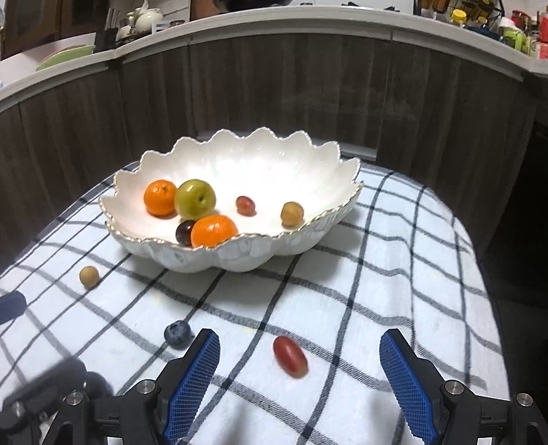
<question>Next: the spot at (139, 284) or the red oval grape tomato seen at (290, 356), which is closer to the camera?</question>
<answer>The closer one is the red oval grape tomato seen at (290, 356).</answer>
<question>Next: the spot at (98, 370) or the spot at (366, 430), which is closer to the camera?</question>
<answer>The closer one is the spot at (366, 430).</answer>
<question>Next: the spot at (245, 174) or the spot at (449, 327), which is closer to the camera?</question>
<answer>The closer one is the spot at (449, 327).</answer>
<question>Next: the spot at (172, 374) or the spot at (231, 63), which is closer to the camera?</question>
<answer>The closer one is the spot at (172, 374).</answer>
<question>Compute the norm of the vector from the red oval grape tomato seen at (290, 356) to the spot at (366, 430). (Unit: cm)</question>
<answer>Looks like 6.8 centimeters.</answer>
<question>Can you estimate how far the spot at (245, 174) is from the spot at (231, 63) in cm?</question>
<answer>Looks like 51.0 centimeters.</answer>
